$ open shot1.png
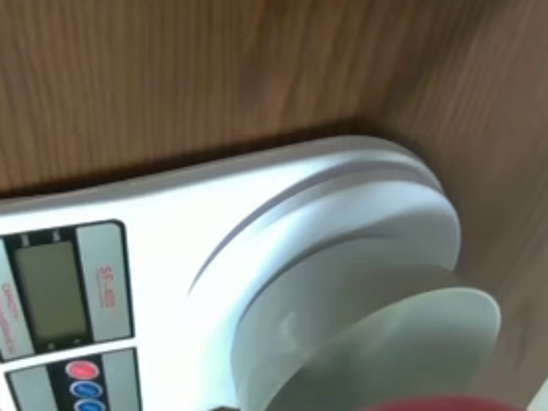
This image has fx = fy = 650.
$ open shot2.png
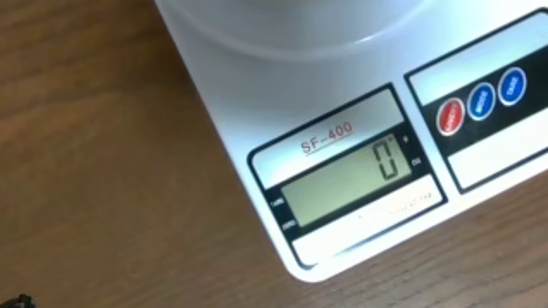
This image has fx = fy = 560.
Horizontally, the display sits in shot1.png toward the left.
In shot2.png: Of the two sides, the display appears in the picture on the right.
